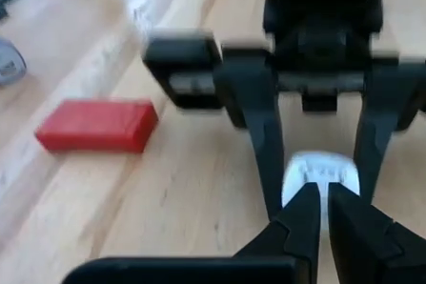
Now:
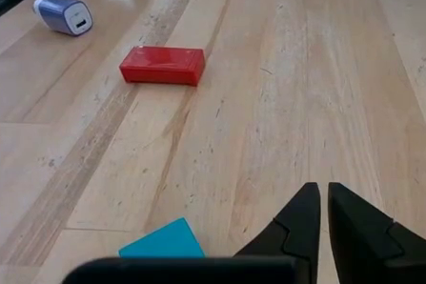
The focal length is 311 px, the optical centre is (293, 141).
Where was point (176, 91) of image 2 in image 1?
[113, 163]
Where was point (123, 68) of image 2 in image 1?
[41, 136]
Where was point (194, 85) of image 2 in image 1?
[139, 152]
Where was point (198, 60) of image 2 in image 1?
[143, 120]
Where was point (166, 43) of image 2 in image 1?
[114, 89]
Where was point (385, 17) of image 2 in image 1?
[395, 40]
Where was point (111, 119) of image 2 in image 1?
[12, 214]
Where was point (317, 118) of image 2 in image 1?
hidden
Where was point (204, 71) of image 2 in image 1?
[154, 130]
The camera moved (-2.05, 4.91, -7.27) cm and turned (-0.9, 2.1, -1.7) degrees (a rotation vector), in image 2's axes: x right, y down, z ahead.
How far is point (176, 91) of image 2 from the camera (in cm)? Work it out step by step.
Same point in image 1: (113, 163)
Lens distortion: small
Without the rotation = (113, 163) rotated by (0.9, -2.1, 1.7) degrees = (97, 153)
Disparity in x = 97 - 176 = -79 px
Pixels from centre = 97 - 293 = -196 px
Depth = (focal length * move right - pixels from centre * move ahead) / disparity = (311 * (-2.05) - (-196) * (-7.27)) / (-79) = (-637.55 - 1424.92) / (-79) = -2062.47 / (-79) = 26.1 cm
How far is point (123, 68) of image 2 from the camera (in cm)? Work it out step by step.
Same point in image 1: (41, 136)
Lens distortion: small
Without the rotation = (41, 136) rotated by (0.9, -2.1, 1.7) degrees = (22, 123)
Disparity in x = 22 - 123 = -101 px
Pixels from centre = 22 - 293 = -271 px
Depth = (focal length * move right - pixels from centre * move ahead) / disparity = (311 * (-2.05) - (-271) * (-7.27)) / (-101) = (-637.55 - 1970.17) / (-101) = -2607.72 / (-101) = 25.8 cm
